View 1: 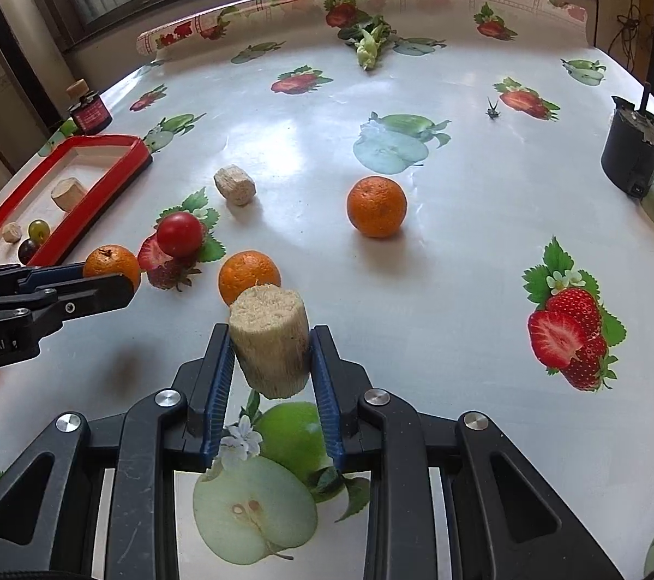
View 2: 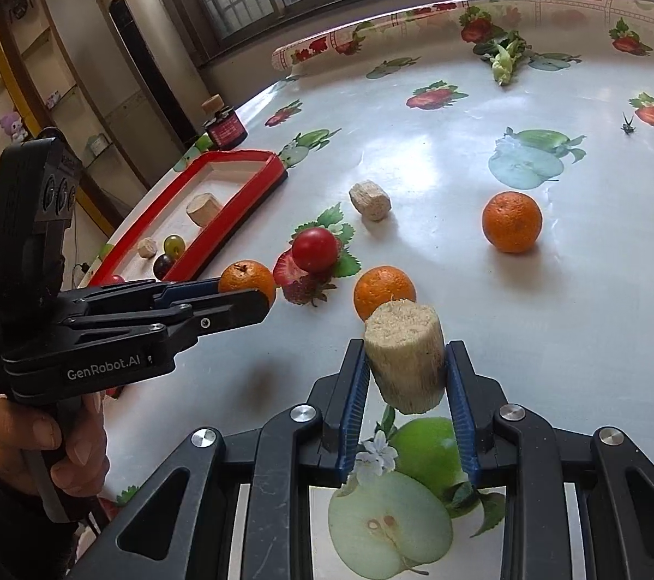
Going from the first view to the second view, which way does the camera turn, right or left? left
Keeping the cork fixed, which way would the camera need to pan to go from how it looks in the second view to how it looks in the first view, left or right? right
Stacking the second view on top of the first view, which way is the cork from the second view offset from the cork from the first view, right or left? right
